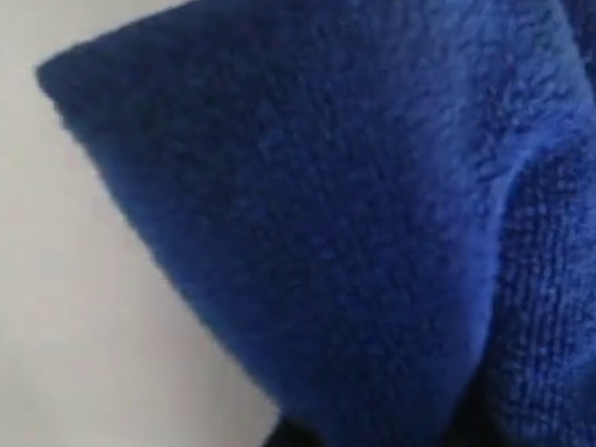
In the comparison between the spot at (117, 262) and the spot at (345, 161), the closer to the camera is the spot at (345, 161).
In camera coordinates, the spot at (108, 265) has a depth of 13.9 centimeters.
The picture puts the spot at (429, 360) at a depth of 9.3 centimeters.
Measured from the camera, the spot at (360, 215) is 9.0 centimeters away.
From the lens, the spot at (527, 343) is about 10.3 centimeters away.
The distance from the camera to the spot at (375, 297) is 9.2 centimeters.
